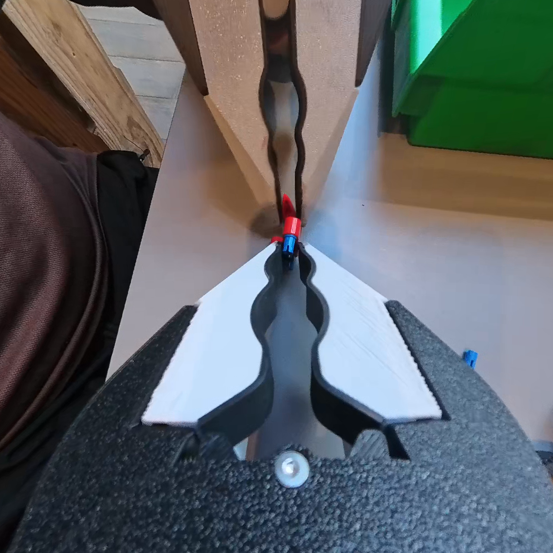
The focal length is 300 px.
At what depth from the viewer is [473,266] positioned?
0.15 meters

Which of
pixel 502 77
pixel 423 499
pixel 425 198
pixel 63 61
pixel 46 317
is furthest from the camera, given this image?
pixel 63 61

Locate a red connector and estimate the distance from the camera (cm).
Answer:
(291, 226), 13.5 cm

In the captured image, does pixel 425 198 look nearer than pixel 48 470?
No

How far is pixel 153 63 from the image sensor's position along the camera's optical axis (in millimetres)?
1092

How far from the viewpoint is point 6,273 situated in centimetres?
18.9

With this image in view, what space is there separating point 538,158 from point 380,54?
4.69 inches

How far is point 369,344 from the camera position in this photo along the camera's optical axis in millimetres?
80

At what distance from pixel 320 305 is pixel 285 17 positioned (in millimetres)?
139

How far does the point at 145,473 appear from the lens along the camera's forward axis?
0.06m

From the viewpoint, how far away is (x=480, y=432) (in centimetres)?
5.9

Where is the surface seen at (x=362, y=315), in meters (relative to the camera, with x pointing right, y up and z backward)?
(0.027, -0.012, -0.090)

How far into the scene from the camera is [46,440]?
0.725ft

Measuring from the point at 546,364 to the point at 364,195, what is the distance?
12.5 cm

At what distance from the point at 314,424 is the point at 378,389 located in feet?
0.27

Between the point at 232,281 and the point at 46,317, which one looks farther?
the point at 46,317

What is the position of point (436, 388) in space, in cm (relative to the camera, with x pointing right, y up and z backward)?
(3.8, -2.6, -6.8)

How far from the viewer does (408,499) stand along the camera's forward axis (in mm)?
47
